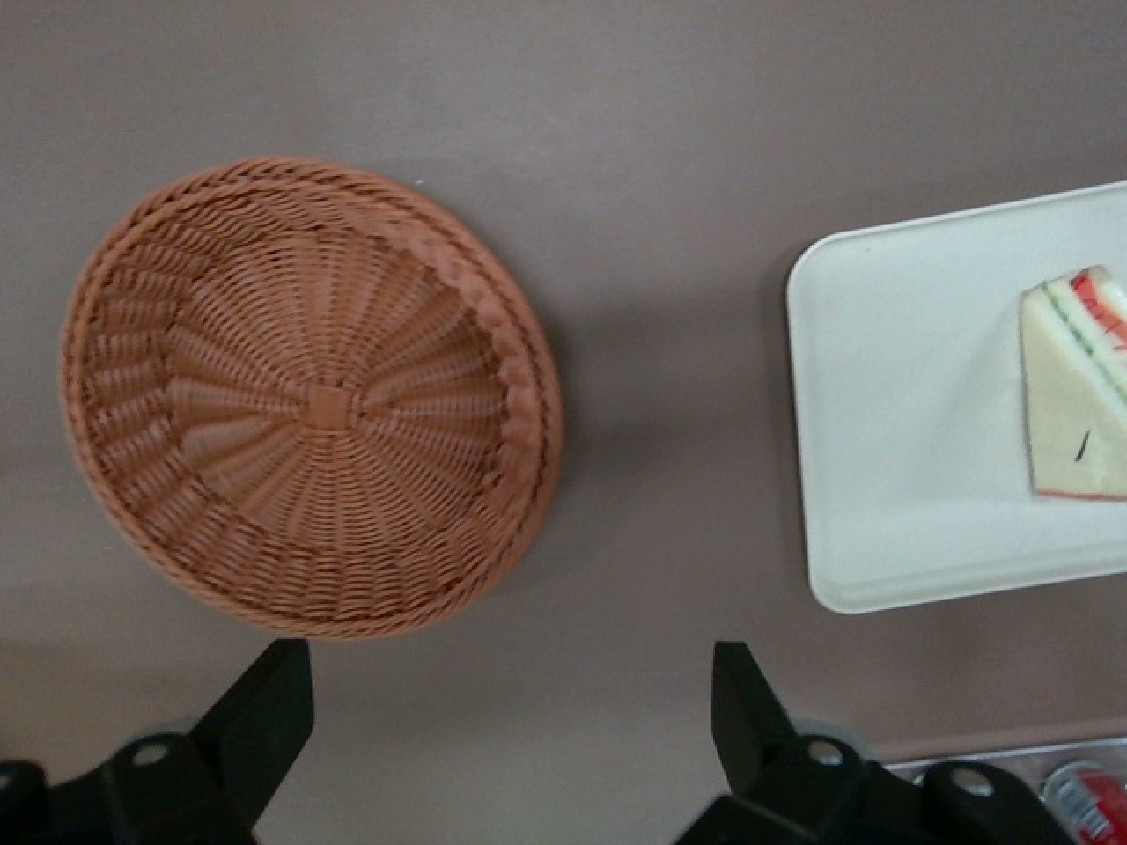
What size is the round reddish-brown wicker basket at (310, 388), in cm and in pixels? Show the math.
Physical size ≈ 28.9 cm
Edge pixels: (130, 215), (496, 581)
Apparent size = √((496 - 130)² + (581 - 215)²) = 518 px
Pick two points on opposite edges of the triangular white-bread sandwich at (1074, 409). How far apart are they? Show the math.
Physical size ≈ 15.2 cm
Edge pixels: (1074, 273), (1074, 497)
Apparent size = 497 - 273 = 224 px
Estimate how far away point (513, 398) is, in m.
0.417
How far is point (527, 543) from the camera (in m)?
0.417
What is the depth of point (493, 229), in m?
0.414
